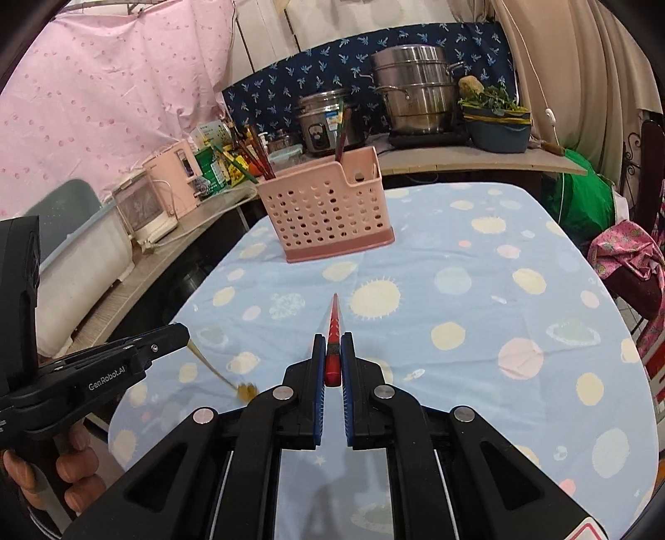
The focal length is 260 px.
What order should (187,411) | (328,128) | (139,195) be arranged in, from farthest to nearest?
(328,128) > (139,195) > (187,411)

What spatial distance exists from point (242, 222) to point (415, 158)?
0.590m

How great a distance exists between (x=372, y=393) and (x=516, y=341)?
0.211 m

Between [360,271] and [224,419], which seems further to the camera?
[360,271]

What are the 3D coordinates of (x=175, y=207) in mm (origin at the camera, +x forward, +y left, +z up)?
(723, 536, 241)

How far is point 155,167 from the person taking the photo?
0.632 m

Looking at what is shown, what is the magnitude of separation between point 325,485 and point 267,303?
0.856 ft

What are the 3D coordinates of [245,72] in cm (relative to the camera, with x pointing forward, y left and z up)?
(103.2, 50.2, 116.1)

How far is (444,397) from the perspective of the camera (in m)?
0.190

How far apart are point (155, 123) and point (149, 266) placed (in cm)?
72.0

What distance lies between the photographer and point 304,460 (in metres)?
0.179

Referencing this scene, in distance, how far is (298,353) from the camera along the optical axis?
28.0 centimetres

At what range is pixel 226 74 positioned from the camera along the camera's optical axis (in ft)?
3.298

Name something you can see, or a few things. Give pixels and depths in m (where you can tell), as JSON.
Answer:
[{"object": "pink perforated utensil basket", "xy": [333, 212], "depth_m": 0.373}, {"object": "red chopstick", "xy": [333, 322]}, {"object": "plant tub", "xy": [497, 125], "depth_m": 0.519}, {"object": "spoon", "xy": [225, 378], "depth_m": 0.273}]

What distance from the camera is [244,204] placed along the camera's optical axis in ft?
2.750

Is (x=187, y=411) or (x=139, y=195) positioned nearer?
(x=187, y=411)

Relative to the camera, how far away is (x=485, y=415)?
16.3 cm

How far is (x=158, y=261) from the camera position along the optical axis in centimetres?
48.1
